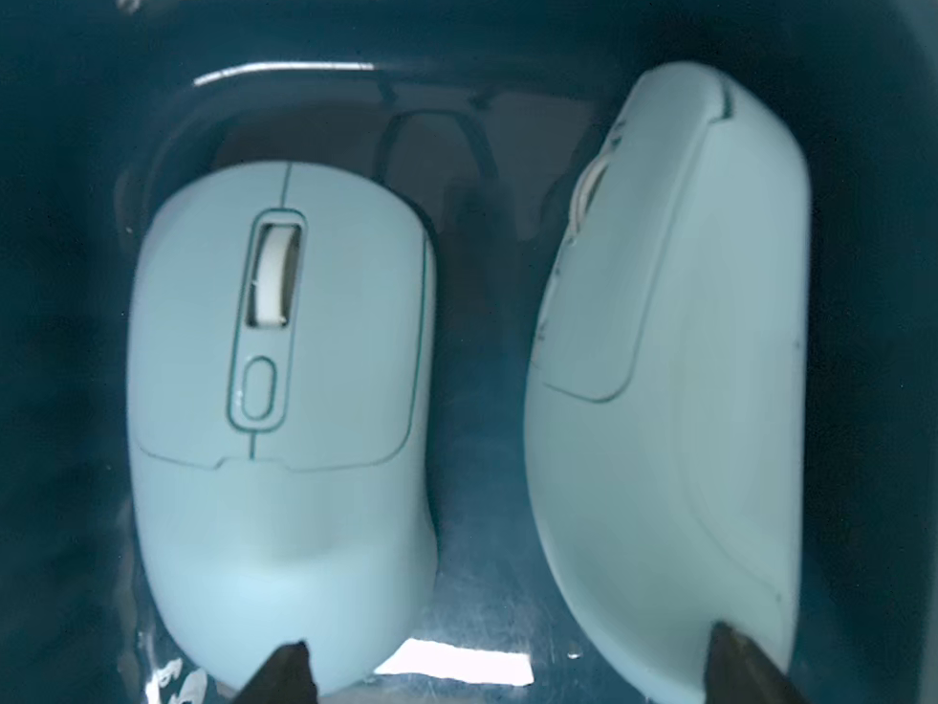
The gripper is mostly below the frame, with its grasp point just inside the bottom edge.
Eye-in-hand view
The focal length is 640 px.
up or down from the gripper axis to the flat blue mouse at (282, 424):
up
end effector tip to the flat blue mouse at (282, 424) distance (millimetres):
54
